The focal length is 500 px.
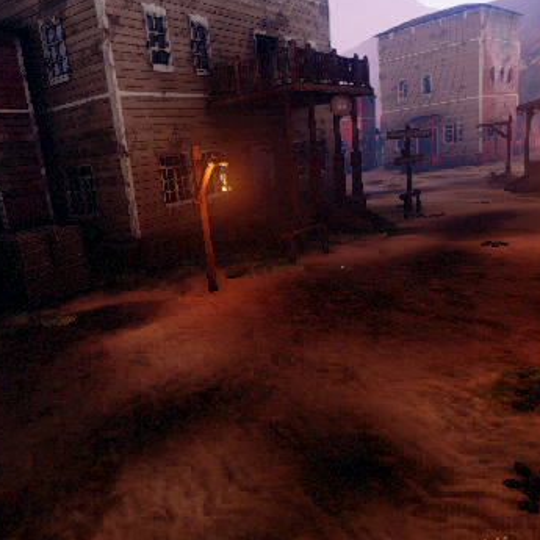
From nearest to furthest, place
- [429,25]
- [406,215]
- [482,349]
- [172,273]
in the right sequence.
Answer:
1. [482,349]
2. [172,273]
3. [406,215]
4. [429,25]

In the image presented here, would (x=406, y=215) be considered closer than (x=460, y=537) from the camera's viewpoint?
No

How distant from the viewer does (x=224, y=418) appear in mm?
6001

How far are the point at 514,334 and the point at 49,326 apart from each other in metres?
8.68

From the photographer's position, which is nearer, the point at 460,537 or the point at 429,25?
the point at 460,537

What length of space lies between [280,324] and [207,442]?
12.8 ft

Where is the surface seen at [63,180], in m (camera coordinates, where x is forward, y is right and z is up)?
(14.59, -6.30, 2.68)

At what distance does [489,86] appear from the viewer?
41.2 m

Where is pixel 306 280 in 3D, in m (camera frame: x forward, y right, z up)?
(12.15, 0.78, -0.29)

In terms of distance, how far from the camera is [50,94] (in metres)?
14.0

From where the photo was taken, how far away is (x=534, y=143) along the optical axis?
176ft

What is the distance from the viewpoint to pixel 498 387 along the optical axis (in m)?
6.35

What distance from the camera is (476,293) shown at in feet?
33.1

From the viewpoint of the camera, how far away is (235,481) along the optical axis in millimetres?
4808

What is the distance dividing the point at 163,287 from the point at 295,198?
5.38m

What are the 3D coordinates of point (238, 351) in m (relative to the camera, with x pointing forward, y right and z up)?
(8.10, -0.55, -1.34)

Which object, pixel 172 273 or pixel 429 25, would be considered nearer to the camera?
pixel 172 273

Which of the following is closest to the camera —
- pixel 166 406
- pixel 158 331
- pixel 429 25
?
pixel 166 406

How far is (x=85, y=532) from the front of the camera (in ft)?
13.7

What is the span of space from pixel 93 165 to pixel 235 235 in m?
5.34

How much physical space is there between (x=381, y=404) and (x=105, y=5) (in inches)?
466

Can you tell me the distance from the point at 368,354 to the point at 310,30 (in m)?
18.6

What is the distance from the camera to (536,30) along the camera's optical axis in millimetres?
72631
